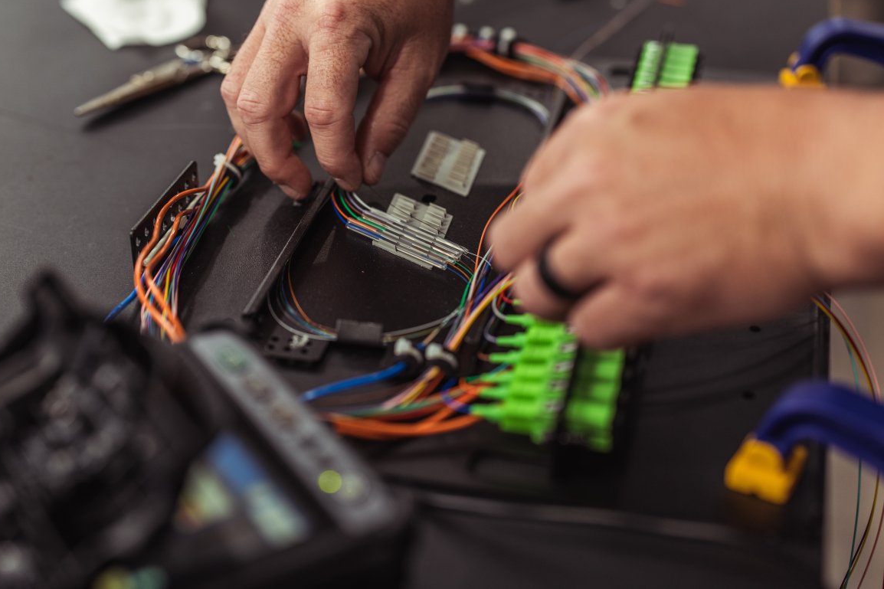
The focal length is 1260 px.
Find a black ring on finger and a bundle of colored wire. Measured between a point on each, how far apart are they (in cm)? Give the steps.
Black ring on finger: pixel (553, 278), depth ≈ 44.3 cm
Bundle of colored wire: pixel (179, 246), depth ≈ 56.5 cm
Offset in the image plane ≈ 15.3 cm
Depth offset = 56.5 - 44.3 = 12.2 cm
Total distance = √(offset in the image plane² + depth offset²) = √(15.3² + 12.2²) = 19.6 cm
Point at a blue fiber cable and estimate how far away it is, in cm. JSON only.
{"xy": [354, 382], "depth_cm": 50.0}
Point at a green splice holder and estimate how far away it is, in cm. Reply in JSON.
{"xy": [554, 387], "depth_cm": 47.1}
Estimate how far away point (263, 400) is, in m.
0.445
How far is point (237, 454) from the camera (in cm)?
42.4
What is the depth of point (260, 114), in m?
0.577
